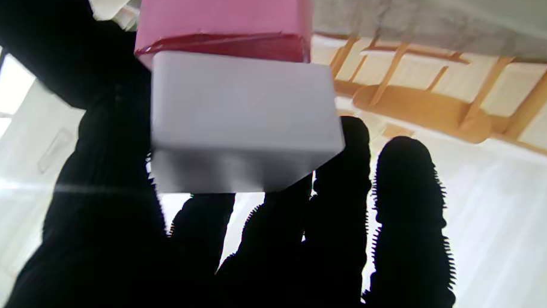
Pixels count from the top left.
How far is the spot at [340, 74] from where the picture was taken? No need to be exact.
about 0.56 metres
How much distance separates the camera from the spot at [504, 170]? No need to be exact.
about 0.38 metres
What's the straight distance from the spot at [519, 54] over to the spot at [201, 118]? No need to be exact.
about 0.47 metres
